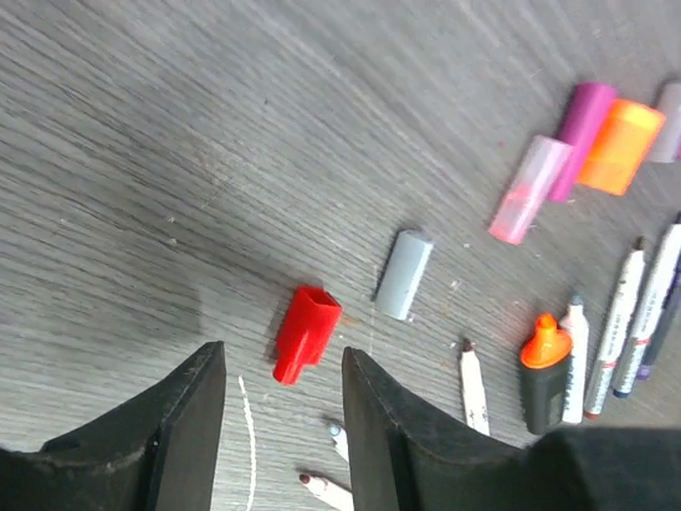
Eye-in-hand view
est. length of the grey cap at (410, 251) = 3.1cm
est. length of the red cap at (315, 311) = 3.5cm
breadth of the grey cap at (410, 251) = 1.2cm
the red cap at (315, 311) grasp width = 1.6cm
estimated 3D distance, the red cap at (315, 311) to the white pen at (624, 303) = 19.4cm
